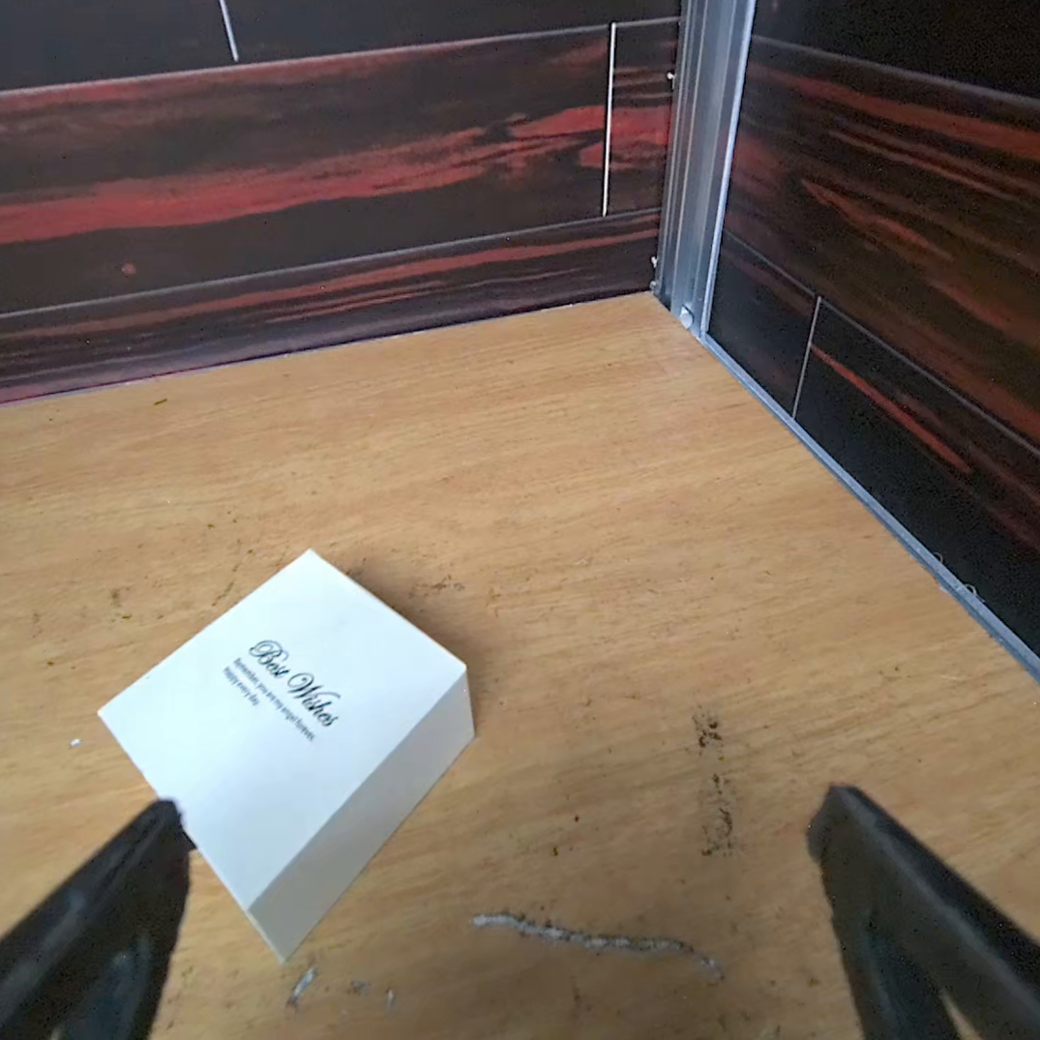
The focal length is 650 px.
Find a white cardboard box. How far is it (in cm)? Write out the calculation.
Pixel: (299, 723)
Edges: (220, 616), (389, 834)
Span in pixels = sqrt((389 - 220)**2 + (834 - 616)**2) = 276 px
Real span ~ 8.5 cm
Depth = focal length * real span / span in pixels = 650 * 8.5 / 276 = 20.0 cm
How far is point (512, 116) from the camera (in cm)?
42.5
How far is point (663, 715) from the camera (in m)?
0.22
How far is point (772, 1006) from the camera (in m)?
0.16
